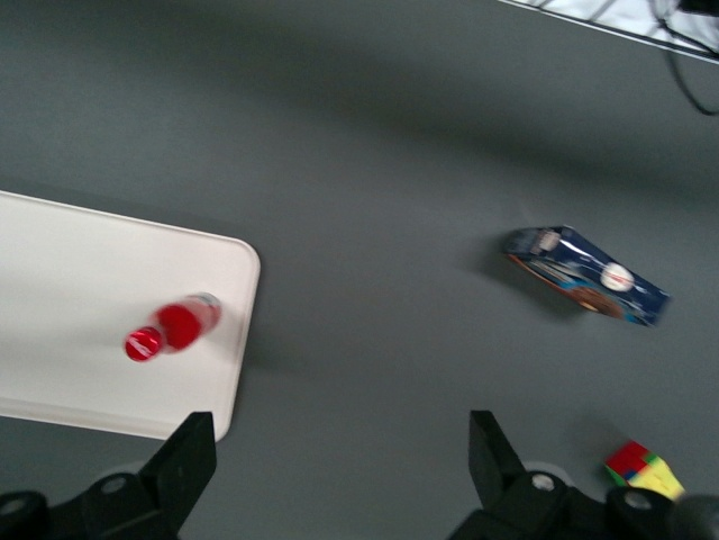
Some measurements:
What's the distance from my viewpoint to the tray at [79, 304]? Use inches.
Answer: 21.0 in
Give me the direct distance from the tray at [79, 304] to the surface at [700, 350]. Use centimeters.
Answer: 86.3 cm
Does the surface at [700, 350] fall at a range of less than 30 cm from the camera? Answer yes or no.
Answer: No
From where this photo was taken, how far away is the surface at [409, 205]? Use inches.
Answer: 22.6 in
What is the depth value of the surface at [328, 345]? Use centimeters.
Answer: 57.4 cm
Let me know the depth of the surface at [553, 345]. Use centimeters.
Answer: 60.9 cm
